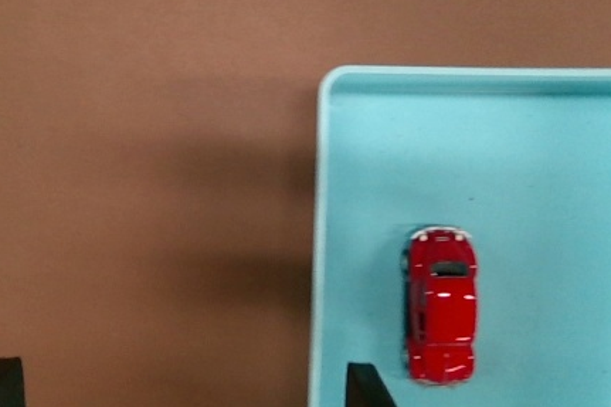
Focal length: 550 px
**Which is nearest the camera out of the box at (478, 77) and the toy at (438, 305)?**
The box

